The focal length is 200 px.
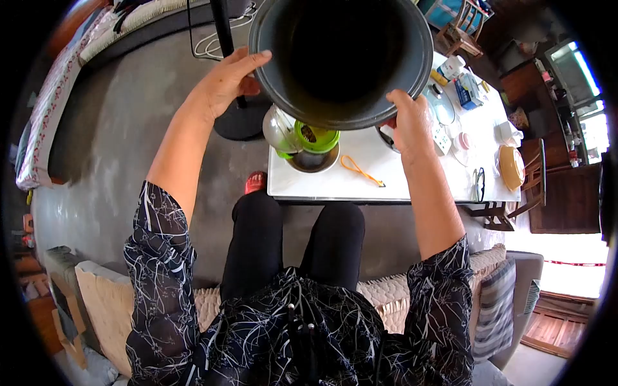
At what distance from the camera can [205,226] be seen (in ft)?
2.86

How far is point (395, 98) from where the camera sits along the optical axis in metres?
0.23

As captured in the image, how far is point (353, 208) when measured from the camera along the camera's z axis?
48.1 centimetres

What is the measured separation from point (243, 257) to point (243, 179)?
20.75 inches

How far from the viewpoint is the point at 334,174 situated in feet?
1.60

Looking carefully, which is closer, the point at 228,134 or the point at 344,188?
the point at 344,188

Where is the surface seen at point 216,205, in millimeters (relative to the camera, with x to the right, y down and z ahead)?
(-454, 41, 876)

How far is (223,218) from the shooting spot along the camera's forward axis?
883 mm

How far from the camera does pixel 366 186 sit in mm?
495

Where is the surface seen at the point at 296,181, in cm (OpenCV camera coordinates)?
(-3.5, -3.6, 47.6)

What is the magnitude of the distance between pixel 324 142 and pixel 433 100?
1.772 ft

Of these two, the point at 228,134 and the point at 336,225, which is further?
the point at 228,134

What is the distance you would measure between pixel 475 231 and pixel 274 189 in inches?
59.31

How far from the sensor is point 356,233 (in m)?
0.47

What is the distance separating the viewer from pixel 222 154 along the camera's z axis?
881 mm

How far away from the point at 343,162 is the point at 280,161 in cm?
15.6

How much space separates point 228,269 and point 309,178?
30.4cm

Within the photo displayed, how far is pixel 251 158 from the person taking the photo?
35.21 inches

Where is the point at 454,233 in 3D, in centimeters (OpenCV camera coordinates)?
(20.7, 5.4, 22.8)

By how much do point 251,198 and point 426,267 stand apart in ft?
1.32
